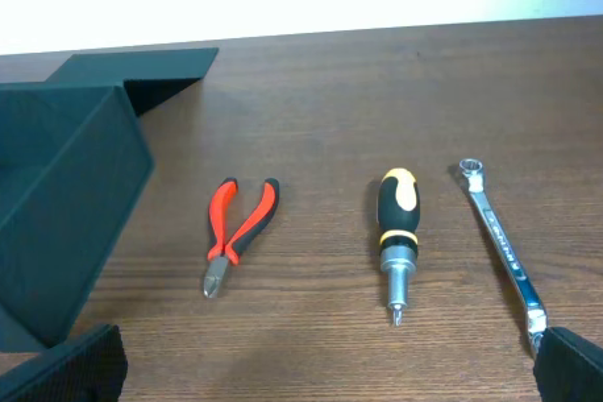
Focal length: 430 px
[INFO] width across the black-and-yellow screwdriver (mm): 23
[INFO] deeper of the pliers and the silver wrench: silver wrench
